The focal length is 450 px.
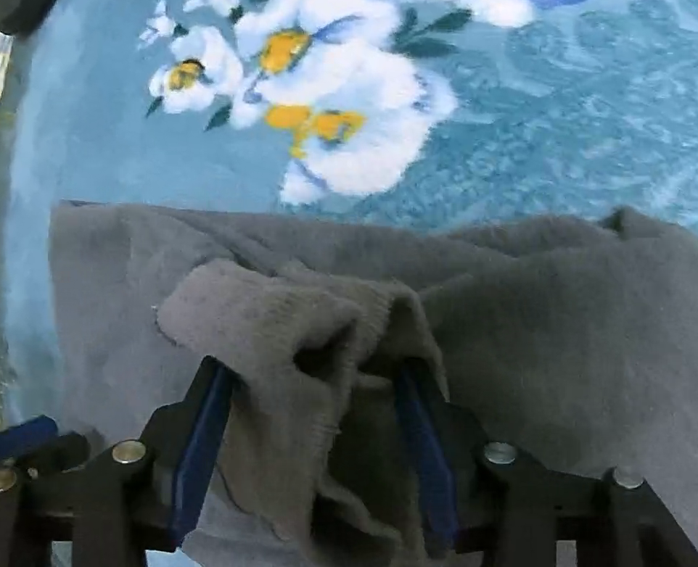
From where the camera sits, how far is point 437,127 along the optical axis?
5.50 inches

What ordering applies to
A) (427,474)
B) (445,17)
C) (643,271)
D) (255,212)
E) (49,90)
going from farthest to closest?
(49,90) > (255,212) > (445,17) > (643,271) > (427,474)

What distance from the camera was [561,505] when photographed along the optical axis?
71mm

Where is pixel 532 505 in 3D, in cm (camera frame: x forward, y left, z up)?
(6.6, -3.3, -3.9)

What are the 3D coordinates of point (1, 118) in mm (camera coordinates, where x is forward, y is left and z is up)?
(302, 325, 150)

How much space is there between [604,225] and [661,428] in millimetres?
65

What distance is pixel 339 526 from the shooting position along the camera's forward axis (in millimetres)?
119

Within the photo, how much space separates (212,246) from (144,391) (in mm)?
83

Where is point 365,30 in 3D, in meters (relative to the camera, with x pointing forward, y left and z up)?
(0.147, -0.008, 0.094)

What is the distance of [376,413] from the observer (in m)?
0.126

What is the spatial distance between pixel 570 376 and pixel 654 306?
3.2 cm

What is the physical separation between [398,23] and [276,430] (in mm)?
140

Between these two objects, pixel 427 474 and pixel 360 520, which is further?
pixel 360 520

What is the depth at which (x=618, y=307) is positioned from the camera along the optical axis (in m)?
0.111

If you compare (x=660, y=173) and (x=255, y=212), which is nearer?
(x=660, y=173)

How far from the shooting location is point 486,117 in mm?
132

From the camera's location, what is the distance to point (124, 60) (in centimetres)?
20.9

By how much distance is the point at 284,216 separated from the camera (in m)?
0.161

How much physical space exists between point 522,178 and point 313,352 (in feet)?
0.269

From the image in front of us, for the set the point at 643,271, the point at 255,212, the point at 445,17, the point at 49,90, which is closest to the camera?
the point at 643,271

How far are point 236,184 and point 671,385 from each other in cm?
17.7

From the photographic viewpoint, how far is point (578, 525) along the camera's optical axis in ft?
0.227

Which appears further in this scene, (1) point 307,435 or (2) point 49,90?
(2) point 49,90
